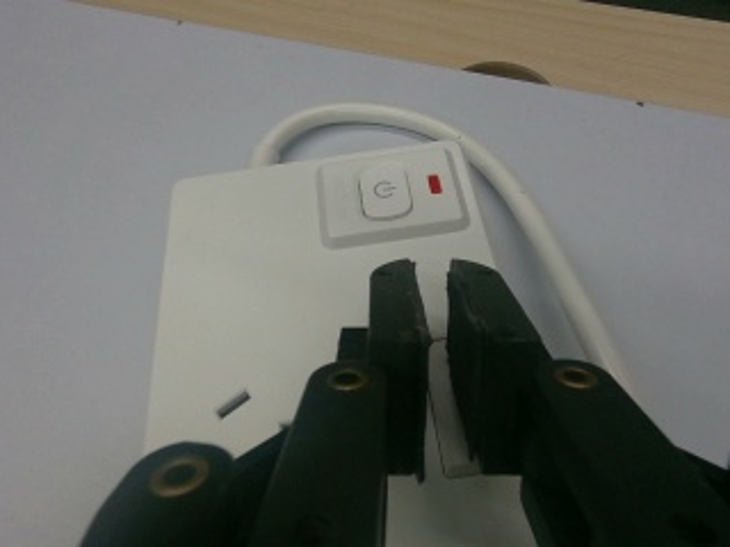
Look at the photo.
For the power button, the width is 1.3 cm.
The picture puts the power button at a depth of 13.5 cm.
